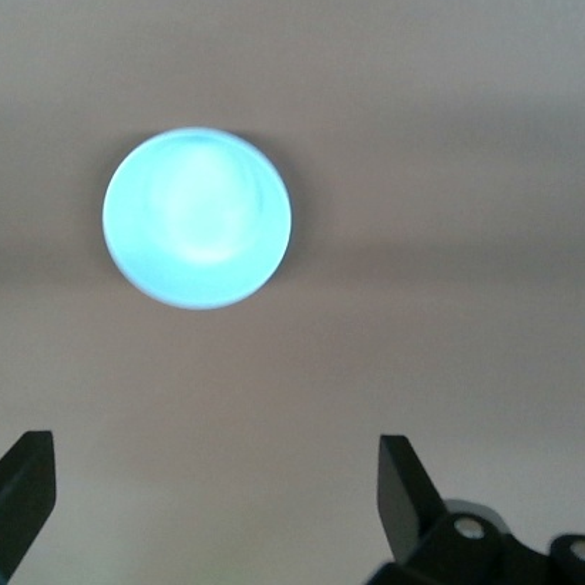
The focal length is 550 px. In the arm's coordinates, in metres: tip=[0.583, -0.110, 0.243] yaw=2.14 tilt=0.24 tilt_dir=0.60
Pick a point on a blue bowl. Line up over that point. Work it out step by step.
Blue bowl: at (198, 218)
Going straight down, the gripper lands at: (236, 208)
Gap right in the picture: about -0.027 m
Gap up in the picture: about -0.007 m
Picture right, in the arm's axes = (cos(yaw), sin(yaw)) = (cos(2.14), sin(2.14)) = (-0.539, 0.842)
Picture up, in the arm's axes = (-sin(yaw), cos(yaw)) = (-0.842, -0.539)
Move = gap right * picture right + gap up * picture up = -0.027 * (-0.539, 0.842) + (-0.007) * (-0.842, -0.539) = (0.020, -0.019) m
New position = tip + move = (0.583, -0.110) + (0.020, -0.019) = (0.603, -0.129) m
Length of the move = sqrt(0.020^2 + (-0.019)^2) = 0.028 m
Already lined up (within 0.02 m)? 0.028 >= 0.02, so no
